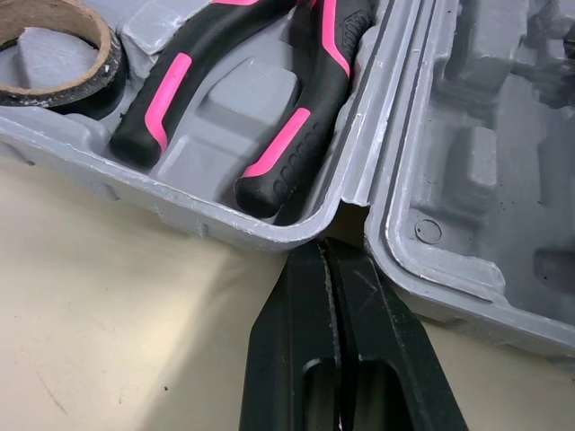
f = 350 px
At what distance from the camera does the surface at [300, 337] appear, in metres? Use a full sentence.
The camera is separated from the surface at [300, 337] by 0.058 meters.
At what distance from the camera does the surface at [403, 120] appear, in metres? Use a full sentence.
The camera is separated from the surface at [403, 120] by 0.092 meters.
At what distance from the camera does the surface at [196, 277] appear, in metres? Use a full sentence.
The camera is separated from the surface at [196, 277] by 0.096 meters.
At what distance from the camera does the surface at [459, 90] appear, in metres? Use a full sentence.
The camera is separated from the surface at [459, 90] by 0.130 meters.
